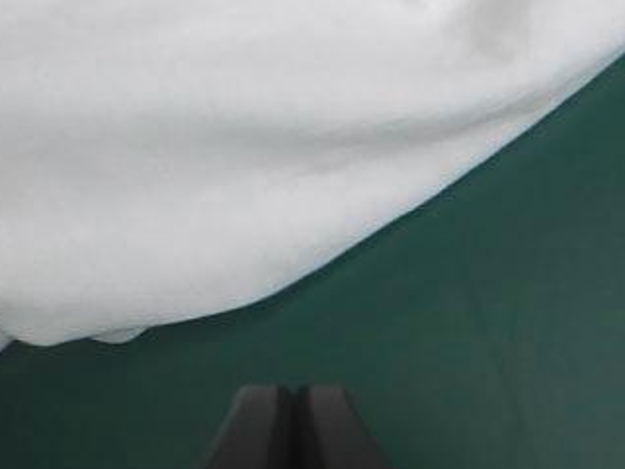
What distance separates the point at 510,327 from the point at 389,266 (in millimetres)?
29

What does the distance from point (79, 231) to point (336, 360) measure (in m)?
0.061

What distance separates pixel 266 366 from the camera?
20.8cm

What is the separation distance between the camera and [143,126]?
8.00 inches

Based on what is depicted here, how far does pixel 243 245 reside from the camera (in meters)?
0.205

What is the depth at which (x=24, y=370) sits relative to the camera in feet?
0.693

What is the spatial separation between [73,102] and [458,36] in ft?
0.277

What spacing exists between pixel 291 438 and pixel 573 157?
0.133 meters

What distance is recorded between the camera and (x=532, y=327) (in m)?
0.206

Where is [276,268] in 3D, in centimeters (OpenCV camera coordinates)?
(-0.8, 0.7, 20.7)

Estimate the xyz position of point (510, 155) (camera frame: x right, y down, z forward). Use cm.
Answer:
(4.4, -1.8, 21.8)

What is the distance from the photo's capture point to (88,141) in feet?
0.665

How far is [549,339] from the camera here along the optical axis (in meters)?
0.205

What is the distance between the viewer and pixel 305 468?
0.099m

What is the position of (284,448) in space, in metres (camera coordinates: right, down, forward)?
(-0.003, 0.022, 0.102)

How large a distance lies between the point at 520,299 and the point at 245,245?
0.060 meters

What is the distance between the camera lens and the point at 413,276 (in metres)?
0.212

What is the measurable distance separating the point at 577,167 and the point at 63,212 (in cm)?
11.3
